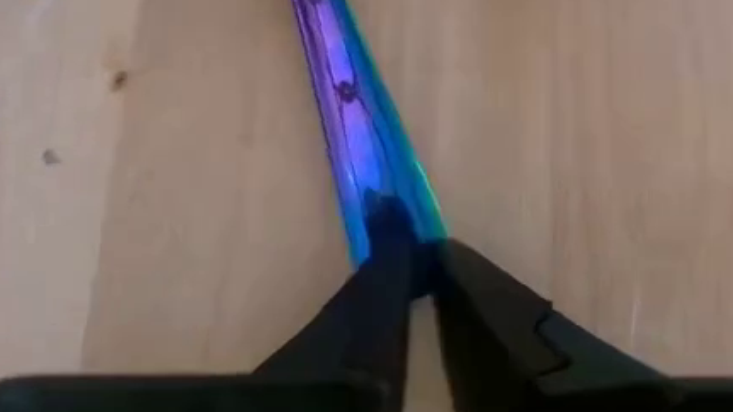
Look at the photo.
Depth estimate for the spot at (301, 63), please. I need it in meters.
0.114
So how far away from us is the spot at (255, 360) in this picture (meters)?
0.108
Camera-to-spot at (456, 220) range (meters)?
0.113
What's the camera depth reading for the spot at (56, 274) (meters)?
0.109
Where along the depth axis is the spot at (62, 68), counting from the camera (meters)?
0.113
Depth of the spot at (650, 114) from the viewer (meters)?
0.117
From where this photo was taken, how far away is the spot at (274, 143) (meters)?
0.112
